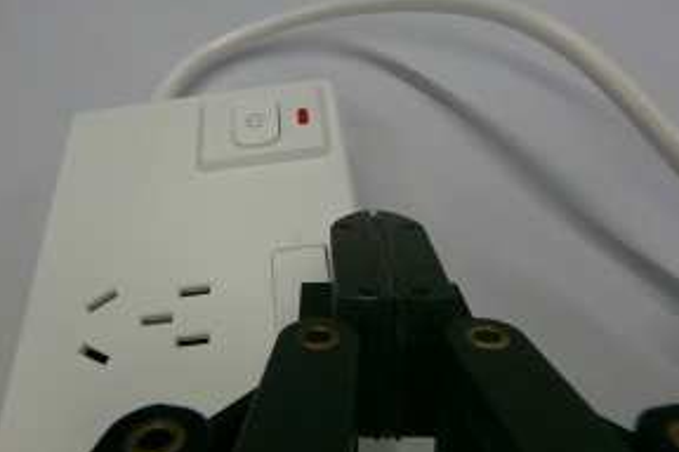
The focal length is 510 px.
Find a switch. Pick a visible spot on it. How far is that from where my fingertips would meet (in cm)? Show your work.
Where the fingertips would meet: pixel (369, 250), depth ≈ 11.2 cm
Switch: pixel (255, 116), depth ≈ 15.1 cm
Forward = object depth − fingertip depth = 15.1 − 11.2 = 3.9 cm
Right of the fingertips ≈ -3.0 cm
Down from the fingertips ≈ -3.7 cm
Total distance = √(forward² + right² + down²) = √(3.9² + (-3.0)² + (-3.7)²) = 6.2 cm
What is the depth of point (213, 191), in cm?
14.0
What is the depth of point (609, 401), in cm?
12.6
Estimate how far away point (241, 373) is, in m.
0.112
